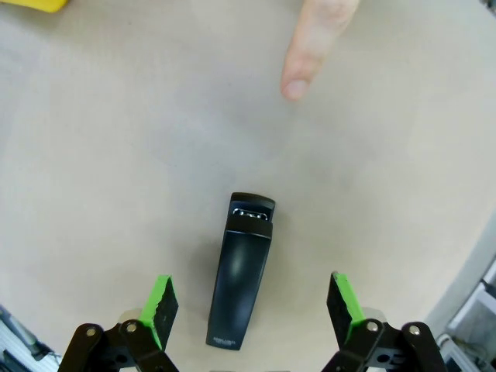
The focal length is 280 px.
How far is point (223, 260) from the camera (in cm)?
16.2
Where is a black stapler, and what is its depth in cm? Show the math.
Position in the image: (241, 272)
Edges: (218, 267), (262, 275)
Apparent size = sqrt((262 - 218)^2 + (275 - 267)^2) = 45 px
Physical size: about 2.7 cm
Depth = focal length * physical size / apparent size = 280 * 2.7 / 45 = 16.8 cm
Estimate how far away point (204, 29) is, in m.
0.186
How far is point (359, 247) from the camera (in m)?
0.212
